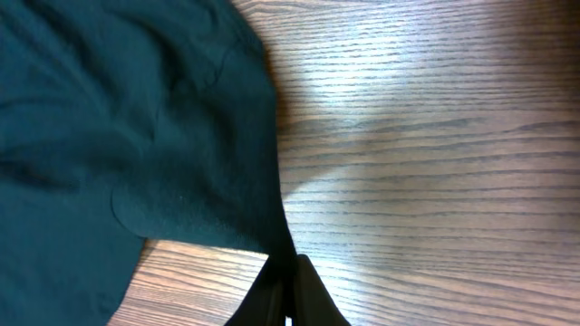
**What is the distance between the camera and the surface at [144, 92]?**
It's 261mm away.

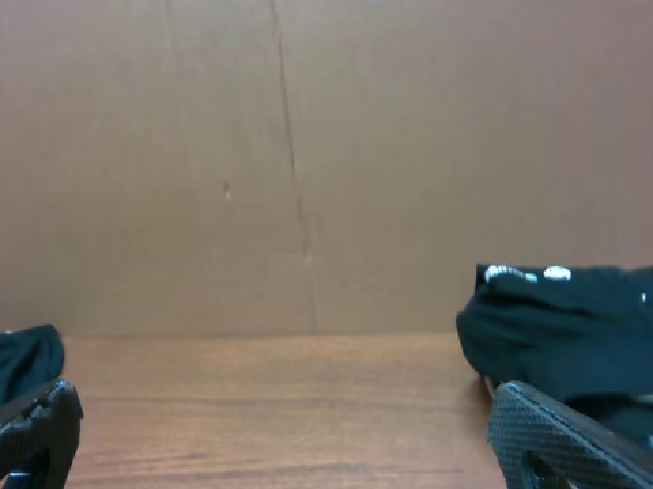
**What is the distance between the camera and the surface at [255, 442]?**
It's 472mm away.

